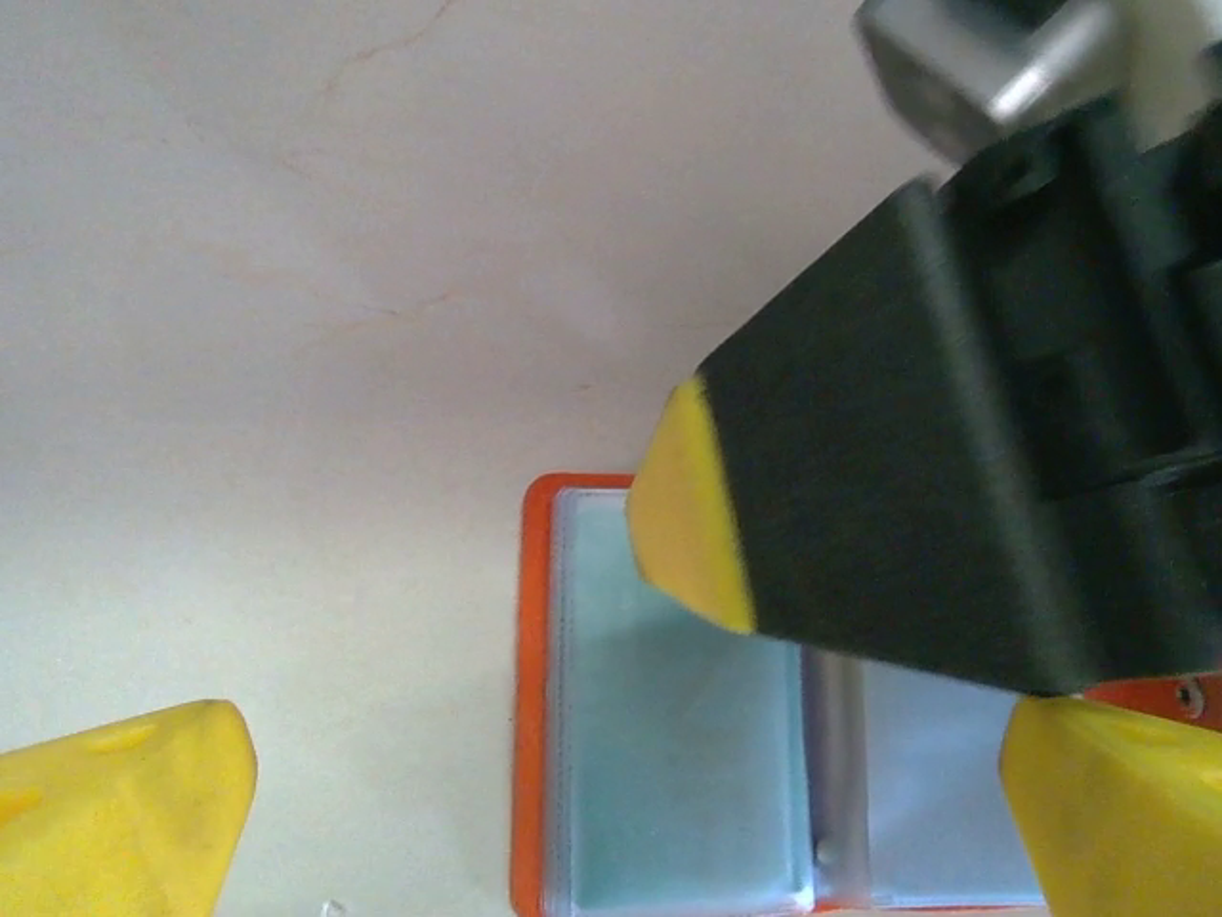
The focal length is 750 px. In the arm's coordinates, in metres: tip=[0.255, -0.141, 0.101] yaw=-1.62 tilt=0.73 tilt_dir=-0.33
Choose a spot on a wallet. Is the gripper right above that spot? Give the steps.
Wallet: pixel (669, 765)
Spot straight below the gripper: (537, 696)
Error right in the image ≈ 0.030 m
Error up in the image ≈ -0.017 m
Image right, in the arm's axes = (cos(yaw), sin(yaw)) = (cos(-1.62), sin(-1.62)) = (-0.049, -0.999)
Image up, in the arm's axes = (-sin(yaw), cos(yaw)) = (0.999, -0.049)
Move = error right * image right + error up * image up = 0.030 * (-0.049, -0.999) + (-0.017) * (0.999, -0.049) = (-0.018, -0.029) m
Target = tip + move = (0.255, -0.141) + (-0.018, -0.029) = (0.237, -0.170) m
Length of the move = sqrt((-0.018)^2 + (-0.029)^2) = 0.034 m
Lined up (within 0.02 m)? 0.034 >= 0.02, so no
